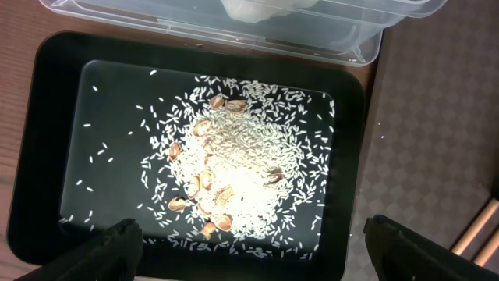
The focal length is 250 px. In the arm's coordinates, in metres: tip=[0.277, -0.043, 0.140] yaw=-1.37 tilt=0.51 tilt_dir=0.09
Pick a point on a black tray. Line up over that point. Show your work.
Black tray: pixel (40, 240)
Where the gripper would land: (239, 184)
Gap right in the image ≈ -0.170 m
Gap up in the image ≈ -0.048 m
Image right, in the arm's axes = (cos(yaw), sin(yaw)) = (cos(-1.37), sin(-1.37)) = (0.199, -0.980)
Image up, in the arm's axes = (-sin(yaw), cos(yaw)) = (0.980, 0.199)
Move = gap right × image right + gap up × image up = -0.170 × (0.199, -0.980) + (-0.048) × (0.980, 0.199) = (-0.081, 0.157) m
Goal = tip + move = (0.277, -0.043) + (-0.081, 0.157) = (0.196, 0.114) m
Length of the move = √((-0.081)² + 0.157²) = 0.177 m
Lined up before the move (within 0.02 m)? 0.177 ≥ 0.02, so no
